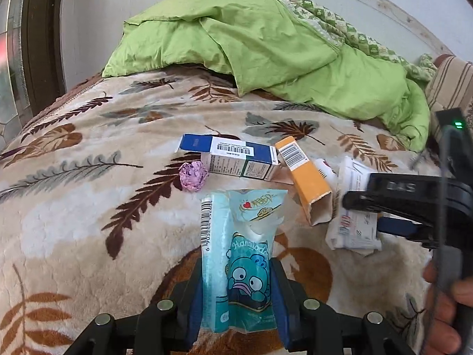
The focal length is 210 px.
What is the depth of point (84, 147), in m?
0.243
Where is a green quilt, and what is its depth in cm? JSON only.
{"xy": [286, 45], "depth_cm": 41.8}
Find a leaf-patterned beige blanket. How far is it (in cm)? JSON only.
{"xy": [93, 228], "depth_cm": 16.0}
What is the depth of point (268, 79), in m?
0.447
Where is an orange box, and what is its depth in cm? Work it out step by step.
Pixel: (315, 192)
Endpoints: (294, 185), (320, 173)
Size in pixels = √((320 - 294)² + (185 - 173)²) = 29 px
Real size ≈ 2.7 cm
Distance = focal length × real size / size in pixels = 210 × 2.7 / 29 = 19.6 cm
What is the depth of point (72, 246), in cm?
14.3
